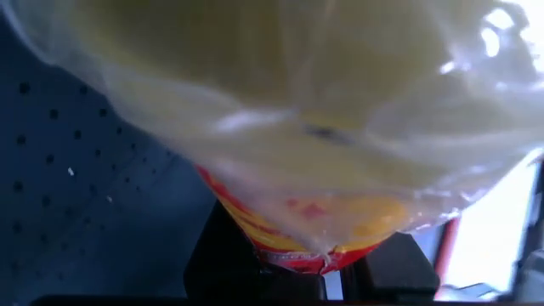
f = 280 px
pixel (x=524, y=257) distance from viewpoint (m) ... 0.418
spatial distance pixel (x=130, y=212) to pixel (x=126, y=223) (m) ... 0.011
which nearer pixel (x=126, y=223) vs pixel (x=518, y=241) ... pixel (x=126, y=223)
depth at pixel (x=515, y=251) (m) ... 0.425
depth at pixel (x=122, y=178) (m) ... 0.276
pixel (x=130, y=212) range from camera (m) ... 0.295
